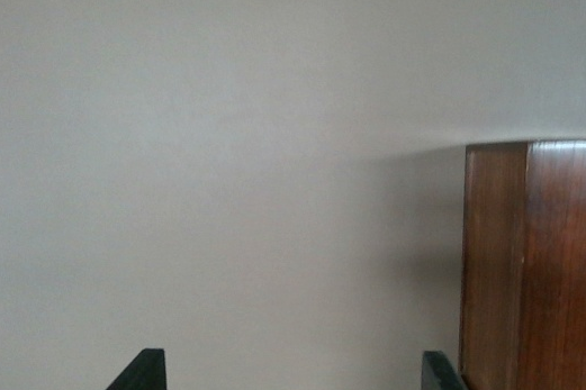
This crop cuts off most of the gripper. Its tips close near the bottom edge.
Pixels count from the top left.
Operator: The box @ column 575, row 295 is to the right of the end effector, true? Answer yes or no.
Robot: yes
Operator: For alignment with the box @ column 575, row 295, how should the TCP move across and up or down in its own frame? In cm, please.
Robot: right by 25.4, then down by 4.2
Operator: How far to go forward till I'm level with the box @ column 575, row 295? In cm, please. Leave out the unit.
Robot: 24.9
